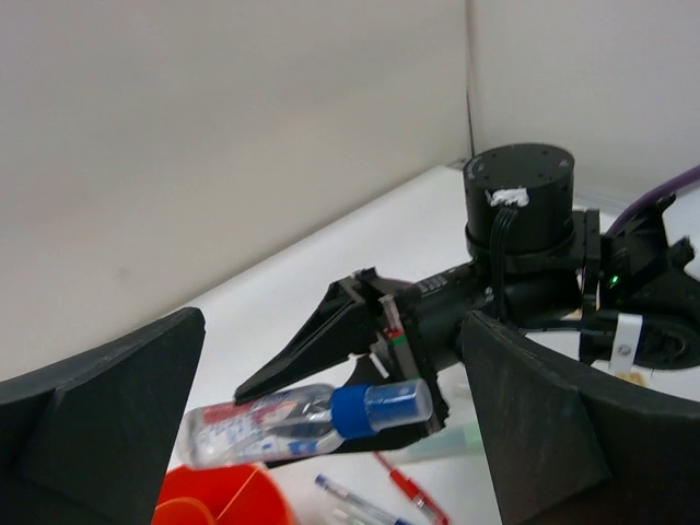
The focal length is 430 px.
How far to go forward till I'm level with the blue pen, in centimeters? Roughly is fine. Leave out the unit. 1
